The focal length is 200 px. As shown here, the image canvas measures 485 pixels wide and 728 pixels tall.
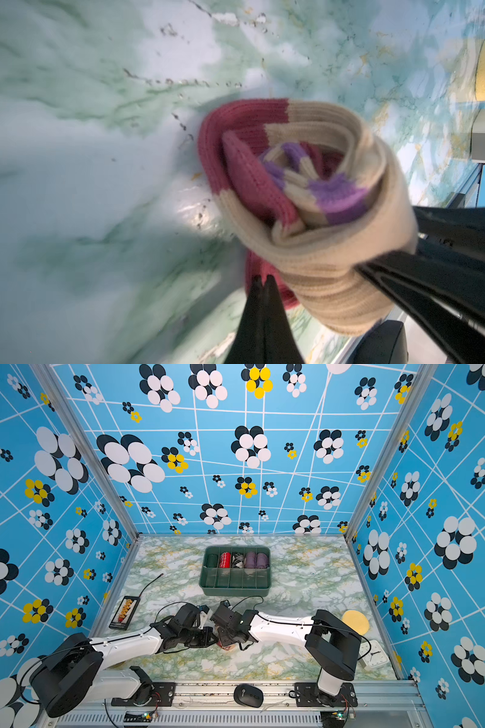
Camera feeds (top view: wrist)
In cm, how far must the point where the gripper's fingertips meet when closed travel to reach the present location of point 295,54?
10.7

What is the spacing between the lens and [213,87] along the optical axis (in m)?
0.08

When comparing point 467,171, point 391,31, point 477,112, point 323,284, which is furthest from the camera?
point 467,171

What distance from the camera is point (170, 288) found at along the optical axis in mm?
87

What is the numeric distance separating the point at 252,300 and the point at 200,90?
0.08 meters

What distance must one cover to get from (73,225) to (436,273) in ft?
0.38

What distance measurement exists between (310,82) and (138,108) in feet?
0.28

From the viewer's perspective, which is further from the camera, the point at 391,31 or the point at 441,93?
the point at 441,93

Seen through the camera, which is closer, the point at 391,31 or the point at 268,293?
the point at 268,293

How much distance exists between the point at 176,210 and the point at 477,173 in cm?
70.5

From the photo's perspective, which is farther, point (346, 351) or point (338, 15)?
point (346, 351)

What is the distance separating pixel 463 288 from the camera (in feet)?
0.19

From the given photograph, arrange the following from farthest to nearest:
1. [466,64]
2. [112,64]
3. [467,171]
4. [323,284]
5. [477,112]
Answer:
[467,171] > [477,112] > [466,64] > [323,284] > [112,64]

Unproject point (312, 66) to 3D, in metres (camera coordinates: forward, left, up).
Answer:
(0.105, -0.039, 0.059)

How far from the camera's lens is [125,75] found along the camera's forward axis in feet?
0.21

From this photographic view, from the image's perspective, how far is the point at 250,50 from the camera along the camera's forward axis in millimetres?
85

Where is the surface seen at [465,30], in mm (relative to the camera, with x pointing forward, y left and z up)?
(239, -309, 195)

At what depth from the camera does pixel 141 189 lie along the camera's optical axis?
0.245ft

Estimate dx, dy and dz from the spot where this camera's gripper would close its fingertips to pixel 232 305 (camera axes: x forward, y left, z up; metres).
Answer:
(0.010, 0.013, -0.013)

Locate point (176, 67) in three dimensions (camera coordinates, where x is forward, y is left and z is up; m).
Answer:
(0.072, 0.023, 0.038)

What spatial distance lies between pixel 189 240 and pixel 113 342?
0.04m

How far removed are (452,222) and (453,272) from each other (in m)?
0.02

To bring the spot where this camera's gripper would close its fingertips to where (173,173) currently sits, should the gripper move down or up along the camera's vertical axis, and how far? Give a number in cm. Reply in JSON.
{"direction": "up", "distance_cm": 4.8}

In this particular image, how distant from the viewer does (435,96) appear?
8.42 inches

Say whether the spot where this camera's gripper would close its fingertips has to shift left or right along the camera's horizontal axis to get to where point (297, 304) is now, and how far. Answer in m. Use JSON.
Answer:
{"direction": "right", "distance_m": 0.019}

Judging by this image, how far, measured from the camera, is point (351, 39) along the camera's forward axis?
11.7 cm

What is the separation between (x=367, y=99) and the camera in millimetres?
139
